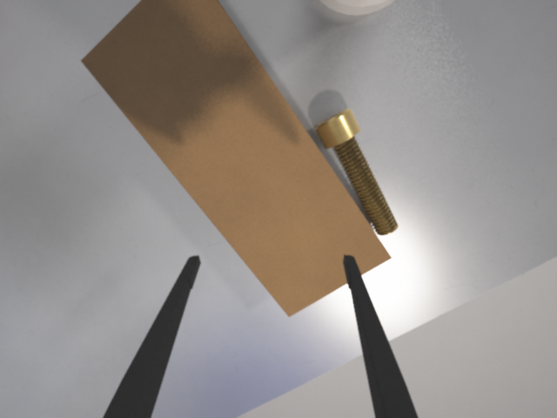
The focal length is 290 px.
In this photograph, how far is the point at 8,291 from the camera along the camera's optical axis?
31.6cm

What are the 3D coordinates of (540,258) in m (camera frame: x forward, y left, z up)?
(0.265, -0.240, -0.045)

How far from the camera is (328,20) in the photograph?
22.2cm

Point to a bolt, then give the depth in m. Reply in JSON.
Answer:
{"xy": [357, 168], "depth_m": 0.230}

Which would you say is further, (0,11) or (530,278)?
(530,278)

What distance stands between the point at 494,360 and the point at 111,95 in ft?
4.692

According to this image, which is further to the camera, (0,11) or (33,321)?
(33,321)

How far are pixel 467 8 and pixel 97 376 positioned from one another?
1.675 feet

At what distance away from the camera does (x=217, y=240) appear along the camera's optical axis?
11.09 inches

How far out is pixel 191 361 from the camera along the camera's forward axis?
32.7 centimetres

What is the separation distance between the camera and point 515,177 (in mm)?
246

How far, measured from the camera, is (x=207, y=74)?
0.191 m

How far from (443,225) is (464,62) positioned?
0.134 meters

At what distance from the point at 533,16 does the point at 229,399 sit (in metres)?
0.456

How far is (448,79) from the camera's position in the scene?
0.228 metres

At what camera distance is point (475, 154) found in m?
0.243

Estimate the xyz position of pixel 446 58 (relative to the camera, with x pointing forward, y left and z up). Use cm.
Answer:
(22.4, -13.0, 11.6)

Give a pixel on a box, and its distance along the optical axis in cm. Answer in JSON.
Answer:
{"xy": [235, 146], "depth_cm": 20.3}

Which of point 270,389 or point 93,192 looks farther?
point 270,389
